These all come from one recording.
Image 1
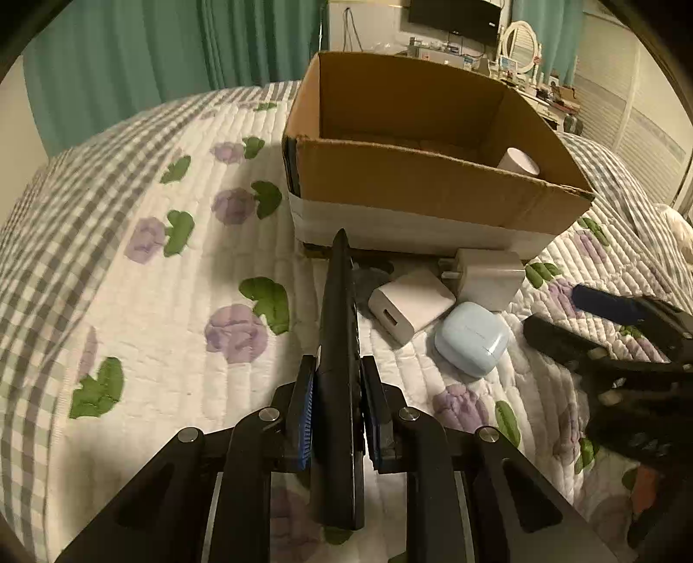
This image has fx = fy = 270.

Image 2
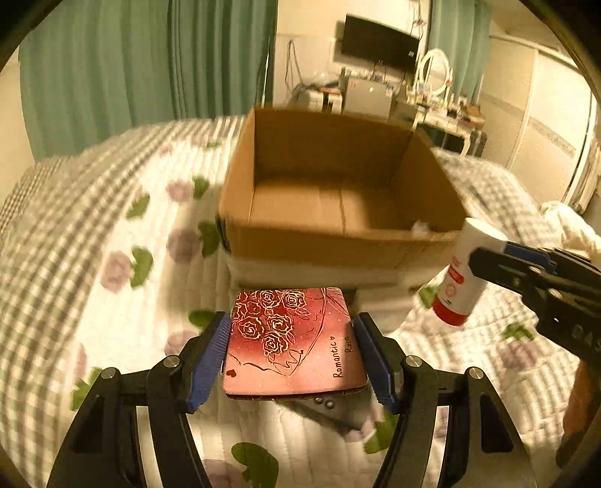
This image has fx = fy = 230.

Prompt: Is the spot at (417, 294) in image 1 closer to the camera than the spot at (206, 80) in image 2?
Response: yes

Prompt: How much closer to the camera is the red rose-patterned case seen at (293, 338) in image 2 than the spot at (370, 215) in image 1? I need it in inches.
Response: 1.9

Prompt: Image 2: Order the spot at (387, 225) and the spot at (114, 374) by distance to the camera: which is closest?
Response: spot at (114, 374)

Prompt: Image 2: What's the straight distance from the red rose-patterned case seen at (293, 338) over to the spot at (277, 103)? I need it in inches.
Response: 85.4

